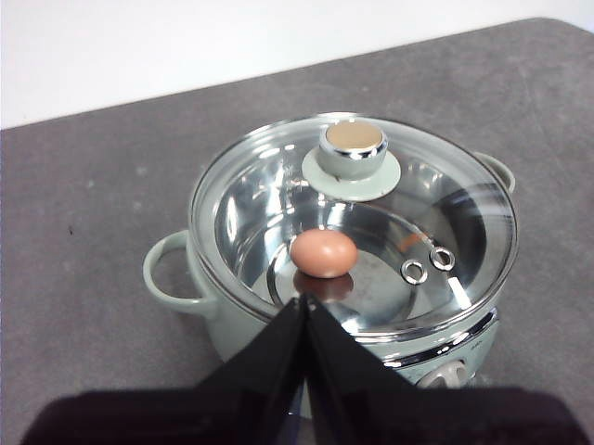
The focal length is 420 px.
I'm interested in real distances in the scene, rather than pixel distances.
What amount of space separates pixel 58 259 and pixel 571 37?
40.33 inches

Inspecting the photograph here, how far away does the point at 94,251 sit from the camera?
1.537 feet

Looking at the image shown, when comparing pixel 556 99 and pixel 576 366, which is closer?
pixel 576 366

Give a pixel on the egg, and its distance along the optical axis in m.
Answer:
[323, 252], 0.346 m

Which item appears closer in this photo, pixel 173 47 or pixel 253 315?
pixel 253 315

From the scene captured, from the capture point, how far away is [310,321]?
110mm

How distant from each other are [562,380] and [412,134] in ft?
0.810

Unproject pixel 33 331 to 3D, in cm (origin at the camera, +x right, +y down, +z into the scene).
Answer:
(-25.3, 10.2, 39.6)

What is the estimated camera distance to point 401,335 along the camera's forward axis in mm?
239

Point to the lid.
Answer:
(354, 218)

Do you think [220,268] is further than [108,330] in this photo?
No

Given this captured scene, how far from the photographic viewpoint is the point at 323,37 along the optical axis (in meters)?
0.779

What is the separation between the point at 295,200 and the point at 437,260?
0.154m

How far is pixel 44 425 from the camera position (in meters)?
0.052

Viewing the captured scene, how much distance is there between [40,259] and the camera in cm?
46.1

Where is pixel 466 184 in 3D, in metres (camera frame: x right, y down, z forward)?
(0.135, -0.032, 0.350)

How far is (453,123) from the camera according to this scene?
25.44 inches

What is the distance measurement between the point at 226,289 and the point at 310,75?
595 mm

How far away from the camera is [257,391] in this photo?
73 mm
